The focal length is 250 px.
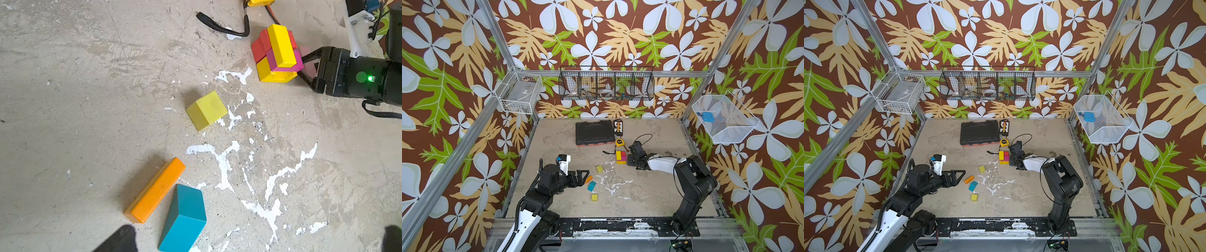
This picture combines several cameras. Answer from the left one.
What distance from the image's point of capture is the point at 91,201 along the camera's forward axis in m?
0.249

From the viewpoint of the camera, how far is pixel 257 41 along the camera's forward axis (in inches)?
14.39

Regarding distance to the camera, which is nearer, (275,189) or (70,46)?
(70,46)

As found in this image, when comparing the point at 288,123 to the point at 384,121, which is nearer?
the point at 288,123

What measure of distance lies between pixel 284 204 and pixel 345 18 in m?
0.269

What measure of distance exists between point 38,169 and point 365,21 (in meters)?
0.411

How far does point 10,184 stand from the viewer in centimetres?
23.2

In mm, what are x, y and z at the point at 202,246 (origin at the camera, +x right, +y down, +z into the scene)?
(5, 116, 278)

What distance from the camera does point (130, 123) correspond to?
0.914 ft

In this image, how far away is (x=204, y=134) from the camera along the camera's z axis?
12.21 inches

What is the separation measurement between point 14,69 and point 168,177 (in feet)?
0.508

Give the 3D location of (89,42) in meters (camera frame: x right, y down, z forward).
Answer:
(-0.109, -0.081, 0.282)

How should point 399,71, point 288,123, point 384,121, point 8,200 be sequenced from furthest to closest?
point 384,121
point 288,123
point 399,71
point 8,200

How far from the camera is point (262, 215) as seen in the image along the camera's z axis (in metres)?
0.315

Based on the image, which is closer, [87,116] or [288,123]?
[87,116]

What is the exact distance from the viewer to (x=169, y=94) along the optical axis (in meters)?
0.304

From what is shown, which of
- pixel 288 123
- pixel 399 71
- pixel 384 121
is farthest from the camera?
pixel 384 121

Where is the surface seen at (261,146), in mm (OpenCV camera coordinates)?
(86, 27, 340)

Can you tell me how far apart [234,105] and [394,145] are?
45.1 cm

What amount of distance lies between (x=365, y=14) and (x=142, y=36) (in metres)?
0.306

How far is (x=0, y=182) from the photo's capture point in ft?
0.756

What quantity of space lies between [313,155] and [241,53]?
19.3cm

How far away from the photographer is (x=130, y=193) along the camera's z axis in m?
0.264
